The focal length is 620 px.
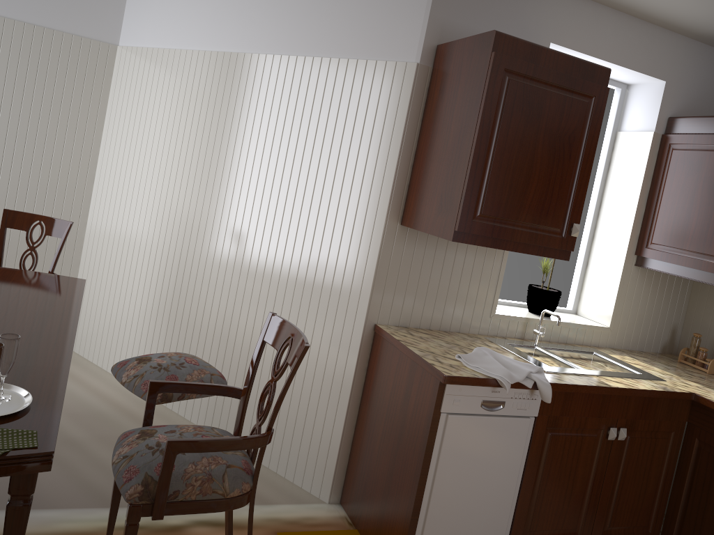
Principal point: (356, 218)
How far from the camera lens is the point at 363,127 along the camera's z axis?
2.73 meters

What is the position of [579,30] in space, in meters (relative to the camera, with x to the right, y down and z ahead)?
(1.04, -0.87, 2.87)

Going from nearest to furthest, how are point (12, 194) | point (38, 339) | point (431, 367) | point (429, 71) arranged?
point (38, 339)
point (431, 367)
point (429, 71)
point (12, 194)

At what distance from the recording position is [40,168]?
3.79 meters

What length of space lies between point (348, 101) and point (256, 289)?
1024 millimetres

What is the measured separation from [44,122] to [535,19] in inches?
114

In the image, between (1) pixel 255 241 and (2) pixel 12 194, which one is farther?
(2) pixel 12 194

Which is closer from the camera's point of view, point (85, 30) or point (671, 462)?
point (671, 462)

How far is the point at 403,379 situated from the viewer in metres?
2.38

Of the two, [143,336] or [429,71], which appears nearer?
[429,71]

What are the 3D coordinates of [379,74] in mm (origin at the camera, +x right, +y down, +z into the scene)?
(99, -627, 2694)

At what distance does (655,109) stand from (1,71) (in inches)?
145

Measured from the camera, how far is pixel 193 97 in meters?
3.40

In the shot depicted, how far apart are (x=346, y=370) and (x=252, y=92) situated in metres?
1.46

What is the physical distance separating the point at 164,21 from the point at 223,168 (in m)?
1.07

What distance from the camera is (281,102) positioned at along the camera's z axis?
302cm

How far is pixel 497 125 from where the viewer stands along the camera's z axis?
2249mm

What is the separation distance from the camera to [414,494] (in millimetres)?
2177

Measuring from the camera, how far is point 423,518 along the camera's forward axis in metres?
2.19

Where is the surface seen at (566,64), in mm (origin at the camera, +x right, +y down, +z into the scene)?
(795, -584, 2339)

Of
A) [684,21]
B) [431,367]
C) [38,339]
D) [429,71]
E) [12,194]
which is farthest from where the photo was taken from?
[12,194]

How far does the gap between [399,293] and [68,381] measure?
2.03m

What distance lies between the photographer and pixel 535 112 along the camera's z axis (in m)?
2.30
